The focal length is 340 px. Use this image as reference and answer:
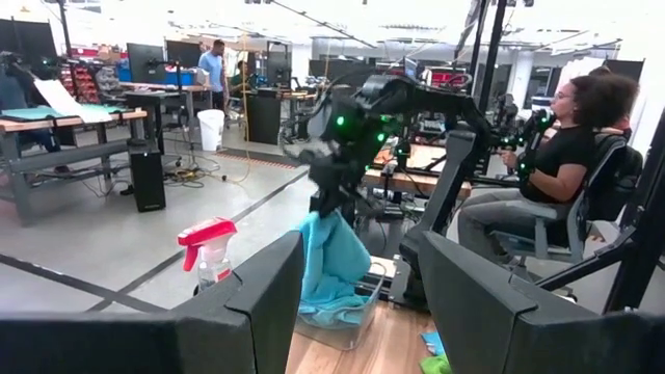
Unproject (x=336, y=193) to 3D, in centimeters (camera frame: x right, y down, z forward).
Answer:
(0.2, 0.7, 58.5)

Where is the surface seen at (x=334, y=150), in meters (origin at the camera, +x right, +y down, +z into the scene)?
(-0.001, -0.063, 0.539)

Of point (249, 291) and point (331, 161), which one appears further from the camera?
point (331, 161)

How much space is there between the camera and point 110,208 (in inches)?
130.61

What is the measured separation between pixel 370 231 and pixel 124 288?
1.812 metres

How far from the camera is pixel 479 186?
196.9cm

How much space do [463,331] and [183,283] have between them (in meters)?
2.468

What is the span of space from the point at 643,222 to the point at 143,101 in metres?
4.303

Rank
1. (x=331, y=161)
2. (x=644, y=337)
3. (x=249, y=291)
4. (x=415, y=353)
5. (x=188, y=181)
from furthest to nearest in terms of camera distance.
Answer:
(x=188, y=181)
(x=415, y=353)
(x=331, y=161)
(x=249, y=291)
(x=644, y=337)

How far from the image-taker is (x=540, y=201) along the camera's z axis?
1.685 metres

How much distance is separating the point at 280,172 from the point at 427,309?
428.9 centimetres

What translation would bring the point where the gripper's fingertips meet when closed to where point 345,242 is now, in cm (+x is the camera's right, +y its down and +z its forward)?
(1.1, 8.4, 54.5)

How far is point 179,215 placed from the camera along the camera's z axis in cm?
327.9

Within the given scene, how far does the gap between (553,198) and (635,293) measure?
115.2 cm

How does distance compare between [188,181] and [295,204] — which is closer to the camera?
[295,204]

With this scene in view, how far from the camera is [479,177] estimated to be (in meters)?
1.894

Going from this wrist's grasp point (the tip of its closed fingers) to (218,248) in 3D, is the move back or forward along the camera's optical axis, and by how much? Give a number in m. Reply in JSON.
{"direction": "forward", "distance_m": 0.375}

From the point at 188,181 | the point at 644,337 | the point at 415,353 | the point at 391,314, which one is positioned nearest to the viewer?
the point at 644,337

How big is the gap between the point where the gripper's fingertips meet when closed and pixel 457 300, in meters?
0.036

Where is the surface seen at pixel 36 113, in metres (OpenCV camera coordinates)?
(-2.539, -0.647, 2.836)

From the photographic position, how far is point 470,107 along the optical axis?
24.98 inches

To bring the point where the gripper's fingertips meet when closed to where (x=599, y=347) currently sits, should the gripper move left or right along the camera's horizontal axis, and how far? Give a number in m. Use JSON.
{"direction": "right", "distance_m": 0.025}

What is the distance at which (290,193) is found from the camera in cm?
410.3

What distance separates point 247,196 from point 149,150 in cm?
113.5

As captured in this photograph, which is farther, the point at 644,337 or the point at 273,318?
the point at 273,318

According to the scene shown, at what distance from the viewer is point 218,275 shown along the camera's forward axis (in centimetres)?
49.1

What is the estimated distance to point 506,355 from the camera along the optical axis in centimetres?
6.3
